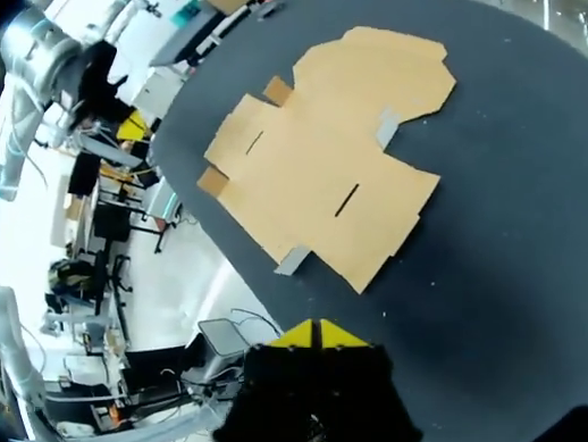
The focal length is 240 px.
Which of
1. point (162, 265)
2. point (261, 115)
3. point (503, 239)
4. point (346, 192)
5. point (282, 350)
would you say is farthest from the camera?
point (162, 265)

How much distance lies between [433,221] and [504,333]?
0.14m

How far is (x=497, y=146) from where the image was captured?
0.18 meters

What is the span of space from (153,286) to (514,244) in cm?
239.5

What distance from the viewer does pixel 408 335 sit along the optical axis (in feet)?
0.64

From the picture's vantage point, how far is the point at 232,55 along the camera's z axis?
20.77 inches

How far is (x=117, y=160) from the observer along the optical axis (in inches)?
57.22

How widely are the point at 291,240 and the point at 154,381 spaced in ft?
4.55

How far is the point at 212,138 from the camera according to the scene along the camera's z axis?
0.44 meters

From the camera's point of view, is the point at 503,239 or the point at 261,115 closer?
the point at 503,239

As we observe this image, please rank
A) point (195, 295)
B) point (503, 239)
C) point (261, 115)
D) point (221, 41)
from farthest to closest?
point (195, 295) > point (221, 41) > point (261, 115) > point (503, 239)

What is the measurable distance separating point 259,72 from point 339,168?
1.045 feet

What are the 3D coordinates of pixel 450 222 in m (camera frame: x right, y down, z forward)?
(0.153, 0.000, 0.198)

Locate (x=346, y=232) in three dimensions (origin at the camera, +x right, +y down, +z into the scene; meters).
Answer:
(0.057, 0.012, 0.253)

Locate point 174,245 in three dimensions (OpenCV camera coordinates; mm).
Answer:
(-998, 196, 1790)

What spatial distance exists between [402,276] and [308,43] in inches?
17.63

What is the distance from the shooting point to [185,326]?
1542mm

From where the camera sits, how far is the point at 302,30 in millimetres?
403

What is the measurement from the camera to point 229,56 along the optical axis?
0.53m

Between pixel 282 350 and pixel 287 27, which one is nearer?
pixel 282 350

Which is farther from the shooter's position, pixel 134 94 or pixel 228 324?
pixel 134 94

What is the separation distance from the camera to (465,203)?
19.2 centimetres

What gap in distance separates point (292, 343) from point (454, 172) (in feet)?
0.76
